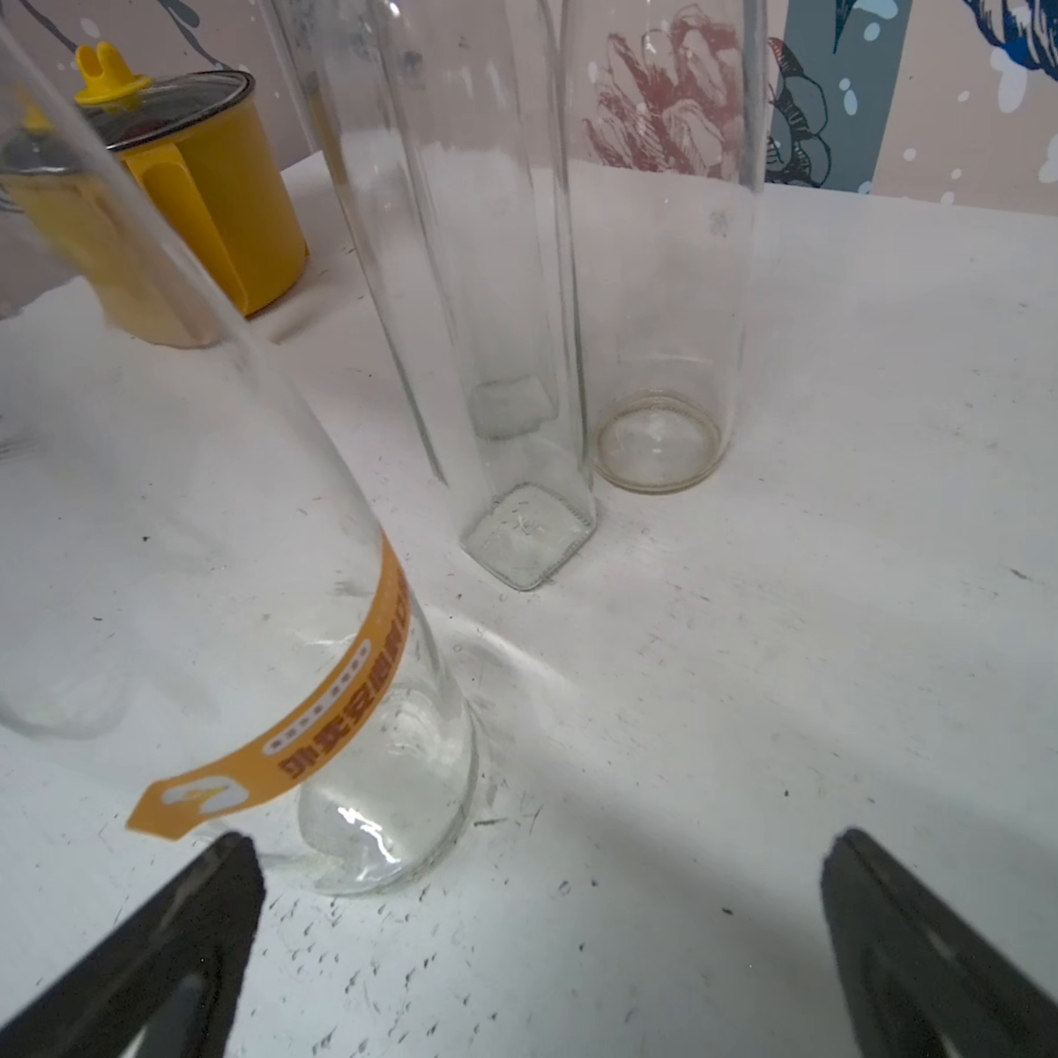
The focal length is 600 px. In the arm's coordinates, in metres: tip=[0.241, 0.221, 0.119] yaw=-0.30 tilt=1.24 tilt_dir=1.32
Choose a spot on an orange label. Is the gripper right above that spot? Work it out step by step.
Orange label: pixel (302, 743)
Spot straight below the gripper: (595, 988)
Gap right in the image ≈ -0.049 m
Gap up in the image ≈ 0.023 m
Image right, in the arm's axes = (cos(yaw), sin(yaw)) = (cos(-0.30), sin(-0.30)) = (0.955, -0.296)
Image up, in the arm's axes = (-sin(yaw), cos(yaw)) = (0.296, 0.955)
Move = gap right × image right + gap up × image up = -0.049 × (0.955, -0.296) + 0.023 × (0.296, 0.955) = (-0.040, 0.036) m
Target = tip + move = (0.241, 0.221) + (-0.040, 0.036) = (0.201, 0.257) m
Length of the move = √((-0.040)² + 0.036²) = 0.054 m
Lined up (within 0.02 m)? 0.054 ≥ 0.02, so no
